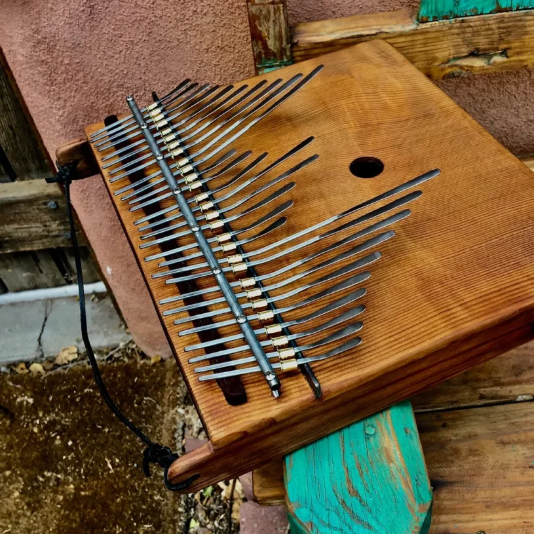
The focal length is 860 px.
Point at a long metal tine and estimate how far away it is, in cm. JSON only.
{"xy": [315, 239], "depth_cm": 47.9}
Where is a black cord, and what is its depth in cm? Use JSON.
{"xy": [151, 446], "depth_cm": 47.9}
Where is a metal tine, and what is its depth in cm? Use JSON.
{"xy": [325, 223], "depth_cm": 48.3}
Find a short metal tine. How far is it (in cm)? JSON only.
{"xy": [305, 302], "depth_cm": 46.0}
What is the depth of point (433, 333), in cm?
45.0
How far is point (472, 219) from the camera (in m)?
0.498
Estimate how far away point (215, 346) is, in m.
0.458
